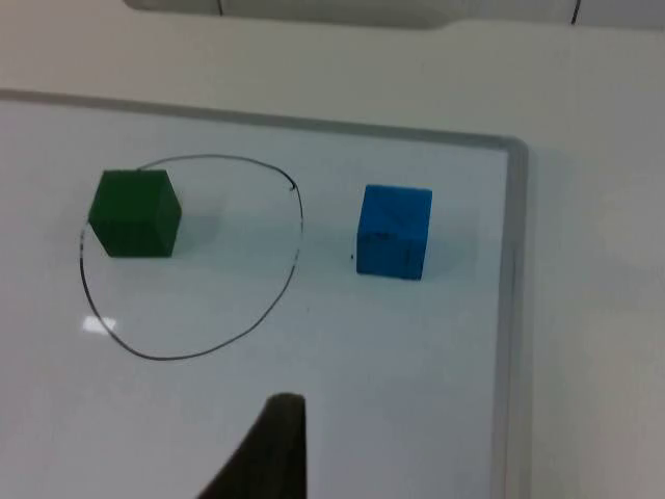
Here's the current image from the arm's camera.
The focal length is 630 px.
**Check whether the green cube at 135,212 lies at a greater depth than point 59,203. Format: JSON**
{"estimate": false}

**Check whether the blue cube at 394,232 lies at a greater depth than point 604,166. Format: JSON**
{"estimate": false}

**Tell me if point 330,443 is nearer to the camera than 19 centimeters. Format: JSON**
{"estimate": false}

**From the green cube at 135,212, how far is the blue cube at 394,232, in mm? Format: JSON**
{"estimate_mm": 185}

